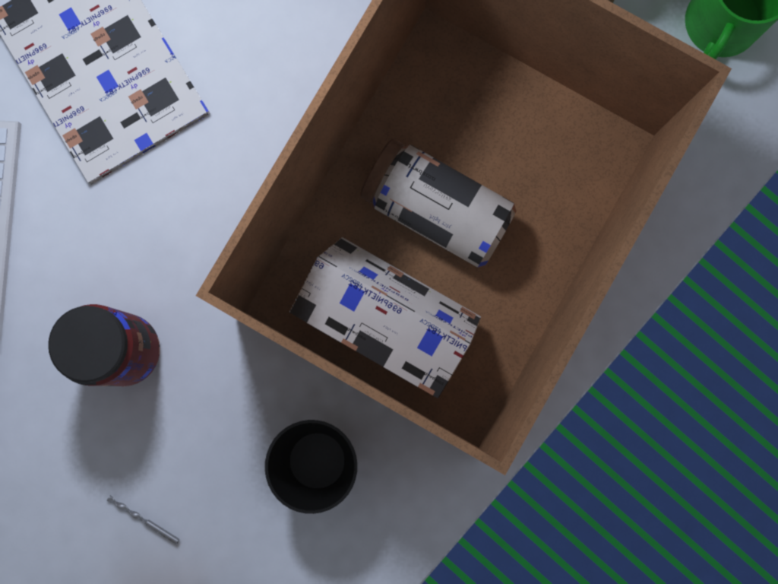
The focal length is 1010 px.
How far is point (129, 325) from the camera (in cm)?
95.3
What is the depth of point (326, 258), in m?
0.964
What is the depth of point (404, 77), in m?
1.091
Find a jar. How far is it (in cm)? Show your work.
Pixel: (103, 347)
Endpoints: (104, 306), (104, 385)
Span in pixels = 385 - 306 = 79 px
True span ≈ 7.6 cm
Distance from the camera = focal length * true span / span in pixels = 1010 * 7.6 / 79 = 97.2 cm
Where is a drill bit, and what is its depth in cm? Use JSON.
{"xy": [146, 522], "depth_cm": 104.2}
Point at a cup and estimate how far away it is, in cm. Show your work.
Pixel: (311, 466)
Endpoints: (290, 425), (331, 508)
Span in pixels = sqrt((331 - 290)^2 + (508 - 425)^2) = 93 px
True span ≈ 8.9 cm
Distance from the camera = focal length * true span / span in pixels = 1010 * 8.9 / 93 = 96.7 cm
